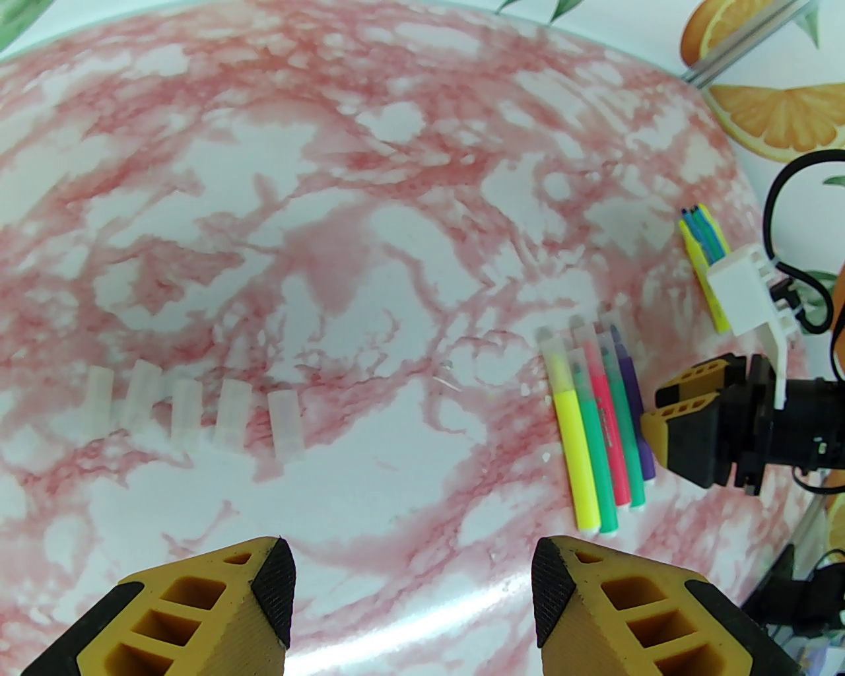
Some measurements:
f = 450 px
- Judging by the image, which way, down or up, should the pink pen near [585, 334] go to reach the yellow pen near [576, 451]?
(1) down
(2) up
- (1)
- Does shifting the yellow pen near [576, 451] leftward increase its distance from the gripper?
(1) Yes
(2) No
- (2)
- Is it left or right that the purple pen near [611, 320] needs to move in order to be horizontally centred in the image?
(1) right
(2) left
- (2)
- Determine whether the pink pen near [585, 334] lies to the right or left of the gripper in image coordinates.
(1) left
(2) right
- (2)
- Compared with the yellow pen near [576, 451], is the purple pen near [611, 320] down or up in the picture?
(1) down
(2) up
- (2)
